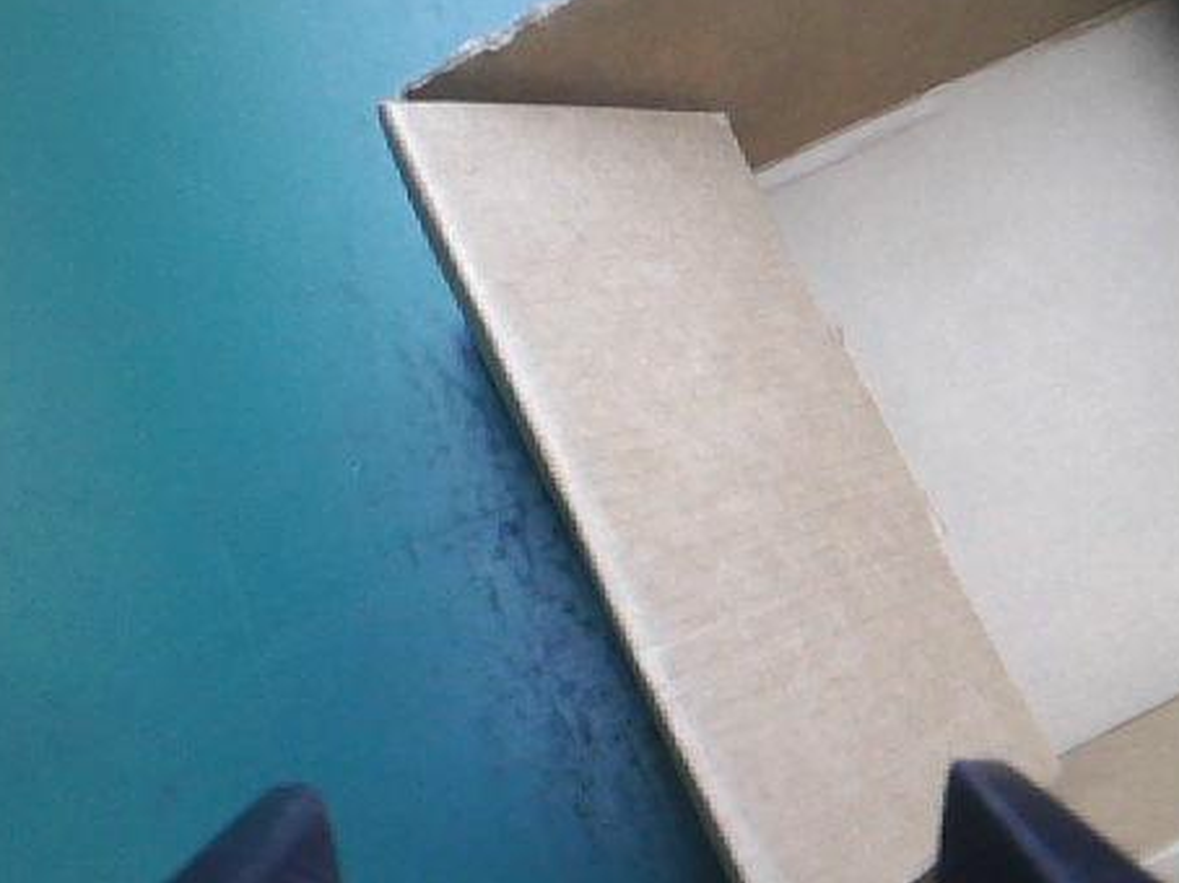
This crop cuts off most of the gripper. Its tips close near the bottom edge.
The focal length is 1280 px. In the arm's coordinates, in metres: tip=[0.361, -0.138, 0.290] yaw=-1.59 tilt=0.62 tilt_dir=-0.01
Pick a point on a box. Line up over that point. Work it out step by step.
Box: at (972, 341)
Going straight down, the gripper lands at: (638, 867)
Offset right in the image ≈ 0.090 m
Offset up in the image ≈ 0.132 m
Image right, in the arm's axes = (cos(yaw), sin(yaw)) = (cos(-1.59), sin(-1.59)) = (-0.019, -1.000)
Image up, in the arm's axes = (-sin(yaw), cos(yaw)) = (1.000, -0.019)
Move = offset right · image right + offset up · image up = 0.090 · (-0.019, -1.000) + 0.132 · (1.000, -0.019) = (0.130, -0.093) m
Target = tip + move = (0.361, -0.138) + (0.130, -0.093) = (0.491, -0.231) m
Distance to move = √(0.130² + (-0.093)²) = 0.160 m
Lined up before moving (within 0.02 m)? 0.160 ≥ 0.02, so no
